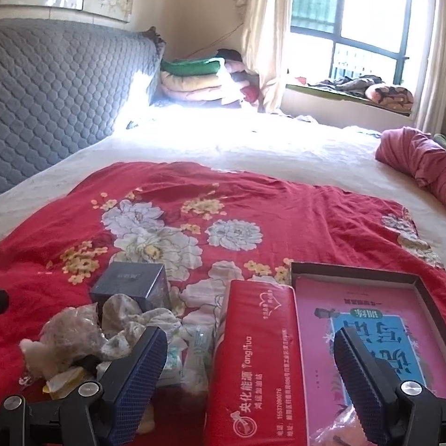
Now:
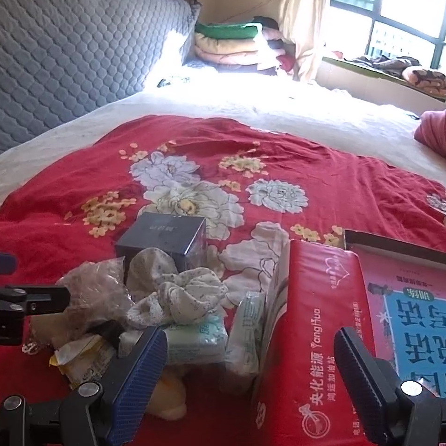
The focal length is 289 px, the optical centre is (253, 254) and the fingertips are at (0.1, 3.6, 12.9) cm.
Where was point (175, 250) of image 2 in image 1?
[138, 295]
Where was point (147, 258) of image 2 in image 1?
[115, 302]
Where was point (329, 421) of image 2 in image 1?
[256, 424]
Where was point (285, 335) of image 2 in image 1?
[222, 359]
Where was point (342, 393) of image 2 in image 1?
[268, 402]
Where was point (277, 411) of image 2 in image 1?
[213, 417]
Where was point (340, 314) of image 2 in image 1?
[269, 339]
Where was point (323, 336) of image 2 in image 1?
[253, 358]
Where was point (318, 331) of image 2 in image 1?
[249, 354]
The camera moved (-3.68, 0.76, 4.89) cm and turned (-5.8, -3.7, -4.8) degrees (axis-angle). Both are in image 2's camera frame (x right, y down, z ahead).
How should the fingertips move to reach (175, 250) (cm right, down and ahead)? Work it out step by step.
In image 1: (138, 295)
Lens distortion: too large to triangulate
Depth by eye ≈ 25.1 cm
Right of the camera = (x - centre x) × depth / focal length = (175 - 253) × 25.1 / 289 = -6.8 cm
Down from the camera = (y - centre y) × depth / focal length = (250 - 254) × 25.1 / 289 = -0.3 cm
From the fingertips = (right, down, depth) - fingertips = (-6.8, -0.3, 25.1) - (0.1, 3.6, 12.9) = (-6.9, -3.9, 12.2) cm
Would closing now pinch that exact spot? no
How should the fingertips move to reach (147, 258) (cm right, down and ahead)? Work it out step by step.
In image 1: (115, 302)
Lens distortion: too large to triangulate
Depth by eye ≈ 24.0 cm
Right of the camera ≈ -9.2 cm
Down from the camera ≈ 0.3 cm
From the fingertips = (right, down, depth) - fingertips = (-9.2, 0.3, 24.0) - (0.1, 3.6, 12.9) = (-9.3, -3.3, 11.1) cm
Would closing now pinch that exact spot? no
